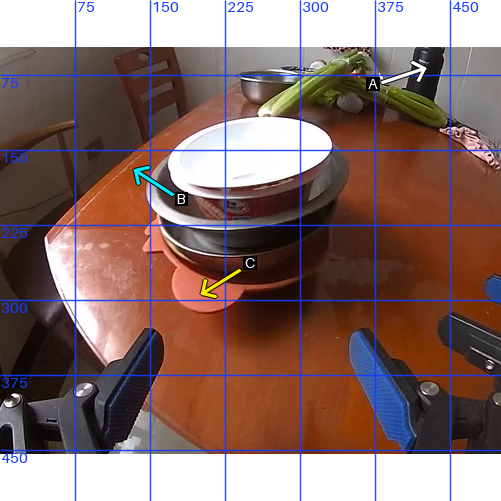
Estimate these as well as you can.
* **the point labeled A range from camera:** 574 millimetres
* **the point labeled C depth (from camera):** 165 millimetres
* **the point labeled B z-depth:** 337 millimetres
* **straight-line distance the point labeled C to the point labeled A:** 894 millimetres
